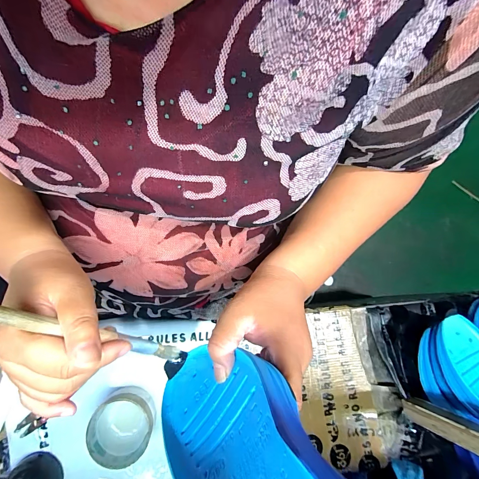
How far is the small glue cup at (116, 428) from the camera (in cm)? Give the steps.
Edges: (120, 387), (120, 469)
True span ≈ 11.2 cm
Span in pixels = 469 - 387 = 82 px
Focal length ≈ 270 px
Distance from the camera = focal length × true span / span in pixels = 270 × 11.2 / 82 = 36.9 cm
